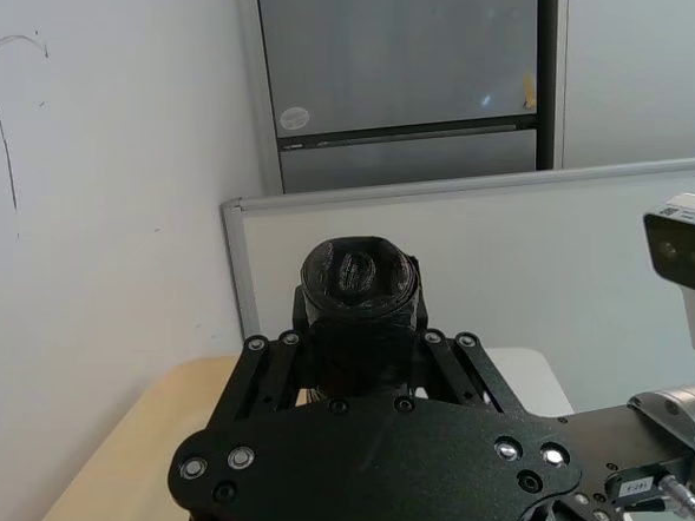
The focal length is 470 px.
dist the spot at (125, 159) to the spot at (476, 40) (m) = 0.765
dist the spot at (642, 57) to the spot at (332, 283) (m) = 1.039
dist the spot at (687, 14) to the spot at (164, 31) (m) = 0.948
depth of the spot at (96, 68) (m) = 0.507
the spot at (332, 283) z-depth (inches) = 5.8
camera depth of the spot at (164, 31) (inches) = 25.8
